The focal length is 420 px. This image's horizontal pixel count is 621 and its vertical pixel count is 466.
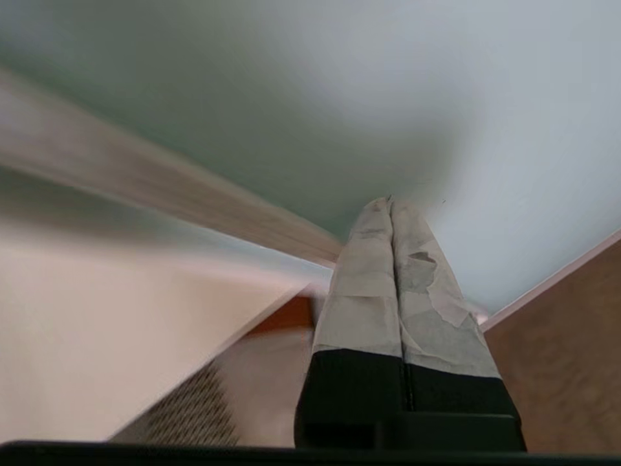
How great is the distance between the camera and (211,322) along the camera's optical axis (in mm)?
410

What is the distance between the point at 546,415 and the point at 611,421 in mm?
101

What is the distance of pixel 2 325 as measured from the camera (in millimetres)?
551

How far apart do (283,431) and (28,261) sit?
456mm

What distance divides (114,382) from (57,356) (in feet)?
0.32

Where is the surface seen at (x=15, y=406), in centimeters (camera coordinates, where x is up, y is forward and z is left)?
(-20.2, 50.8, 34.2)

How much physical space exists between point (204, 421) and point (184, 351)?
44.3 centimetres

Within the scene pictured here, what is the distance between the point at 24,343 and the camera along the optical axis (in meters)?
0.53

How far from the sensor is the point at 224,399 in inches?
30.23

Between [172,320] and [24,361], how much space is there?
228 millimetres

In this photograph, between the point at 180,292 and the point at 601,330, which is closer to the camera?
the point at 180,292

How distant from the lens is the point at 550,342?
2.400 ft

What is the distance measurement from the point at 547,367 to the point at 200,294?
64.9 centimetres

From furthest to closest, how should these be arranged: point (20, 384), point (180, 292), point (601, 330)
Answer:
point (601, 330) → point (20, 384) → point (180, 292)

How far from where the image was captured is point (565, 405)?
69.9 cm

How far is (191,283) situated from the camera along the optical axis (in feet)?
1.41

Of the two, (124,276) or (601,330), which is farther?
(601,330)

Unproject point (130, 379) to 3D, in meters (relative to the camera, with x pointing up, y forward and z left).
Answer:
(-0.150, 0.439, 0.183)

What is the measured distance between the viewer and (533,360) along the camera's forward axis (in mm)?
738

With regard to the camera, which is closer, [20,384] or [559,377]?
[20,384]

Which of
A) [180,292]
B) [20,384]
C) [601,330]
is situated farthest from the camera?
[601,330]

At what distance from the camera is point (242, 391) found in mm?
750

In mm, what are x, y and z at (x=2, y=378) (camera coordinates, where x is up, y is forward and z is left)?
(-176, 528, 369)
